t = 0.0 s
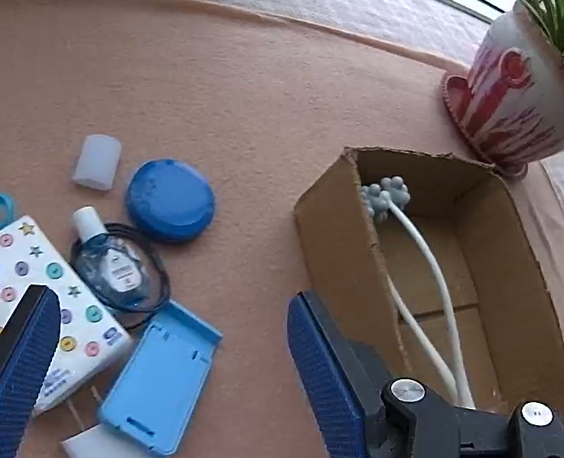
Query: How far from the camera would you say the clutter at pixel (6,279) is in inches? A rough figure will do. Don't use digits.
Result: Six inches
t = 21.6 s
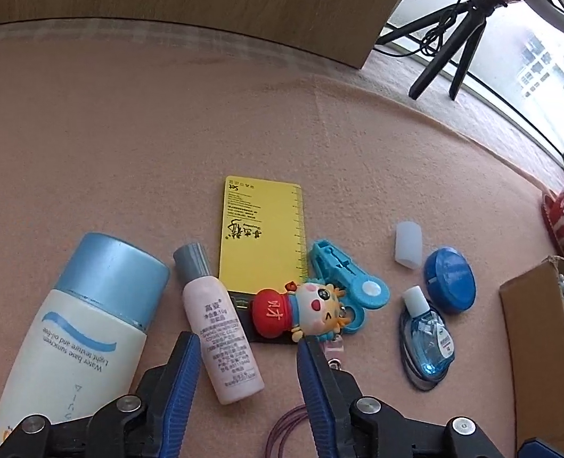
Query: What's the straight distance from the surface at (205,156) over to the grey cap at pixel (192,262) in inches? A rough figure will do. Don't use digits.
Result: Three inches
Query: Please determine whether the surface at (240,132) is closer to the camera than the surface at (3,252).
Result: No
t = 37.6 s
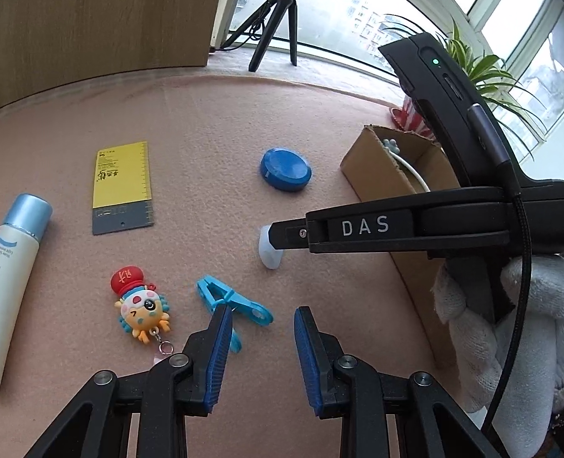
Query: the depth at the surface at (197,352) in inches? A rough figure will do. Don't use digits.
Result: Three inches
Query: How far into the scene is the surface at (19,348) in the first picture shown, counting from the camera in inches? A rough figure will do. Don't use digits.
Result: Three inches
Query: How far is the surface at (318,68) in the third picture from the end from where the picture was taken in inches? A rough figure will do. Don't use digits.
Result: Fifteen inches
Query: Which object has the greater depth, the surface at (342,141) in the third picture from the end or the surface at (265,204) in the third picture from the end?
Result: The surface at (342,141) in the third picture from the end
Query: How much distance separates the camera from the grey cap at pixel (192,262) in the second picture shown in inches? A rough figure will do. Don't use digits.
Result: Six inches
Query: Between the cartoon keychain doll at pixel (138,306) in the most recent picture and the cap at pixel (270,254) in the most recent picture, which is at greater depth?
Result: The cap
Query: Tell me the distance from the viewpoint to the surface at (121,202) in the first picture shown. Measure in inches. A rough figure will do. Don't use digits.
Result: Nine inches
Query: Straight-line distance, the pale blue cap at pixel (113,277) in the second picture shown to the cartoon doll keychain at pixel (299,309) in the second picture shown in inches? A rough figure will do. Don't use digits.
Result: Three inches
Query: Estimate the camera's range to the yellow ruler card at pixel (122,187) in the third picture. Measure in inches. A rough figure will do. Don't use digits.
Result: Seven inches
